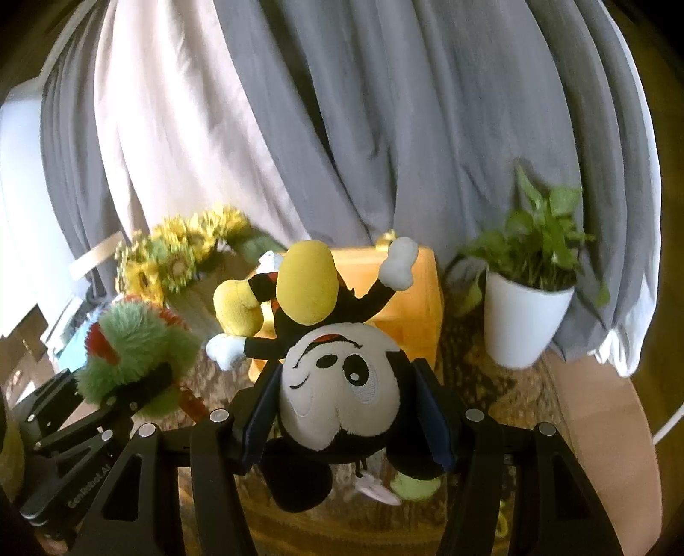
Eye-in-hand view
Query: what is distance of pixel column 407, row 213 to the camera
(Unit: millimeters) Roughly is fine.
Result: 387 millimeters
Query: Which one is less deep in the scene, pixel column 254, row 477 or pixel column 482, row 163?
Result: pixel column 254, row 477
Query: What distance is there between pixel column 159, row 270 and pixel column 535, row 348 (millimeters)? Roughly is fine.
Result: 567 millimeters
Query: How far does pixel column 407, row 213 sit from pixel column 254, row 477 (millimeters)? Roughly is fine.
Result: 434 millimeters
